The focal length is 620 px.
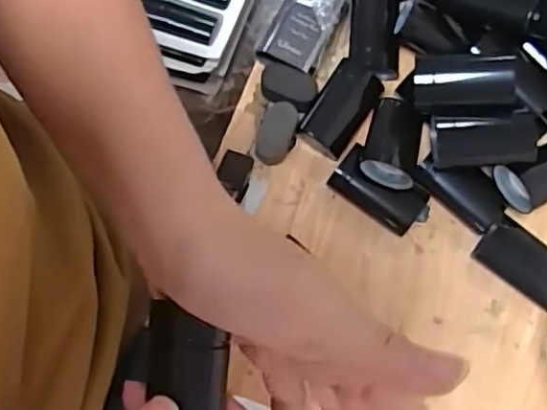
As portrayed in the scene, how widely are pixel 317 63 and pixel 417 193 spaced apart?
0.105 m

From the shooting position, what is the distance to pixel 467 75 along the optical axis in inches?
14.98

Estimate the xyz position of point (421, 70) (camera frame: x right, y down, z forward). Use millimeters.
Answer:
(91, -83, 385)

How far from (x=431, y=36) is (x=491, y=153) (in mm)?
93

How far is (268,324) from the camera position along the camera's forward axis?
0.703 feet

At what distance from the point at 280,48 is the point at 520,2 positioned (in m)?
0.146

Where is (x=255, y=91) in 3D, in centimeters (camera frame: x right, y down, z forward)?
(-1.2, -7.5, 41.1)

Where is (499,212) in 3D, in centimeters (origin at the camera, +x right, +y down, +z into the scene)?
(14.1, 0.4, 39.0)

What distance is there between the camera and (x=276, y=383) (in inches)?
11.41

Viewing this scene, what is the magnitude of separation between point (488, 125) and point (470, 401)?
0.166 m

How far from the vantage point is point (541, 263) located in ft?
1.258

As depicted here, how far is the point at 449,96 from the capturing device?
15.00 inches

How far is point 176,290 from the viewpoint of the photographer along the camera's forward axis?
9.07 inches

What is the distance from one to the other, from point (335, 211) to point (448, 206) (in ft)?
0.234

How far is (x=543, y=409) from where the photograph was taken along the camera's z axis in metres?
0.378

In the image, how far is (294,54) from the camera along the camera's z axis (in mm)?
394

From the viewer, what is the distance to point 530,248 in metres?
0.385

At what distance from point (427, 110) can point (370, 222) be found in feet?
0.255
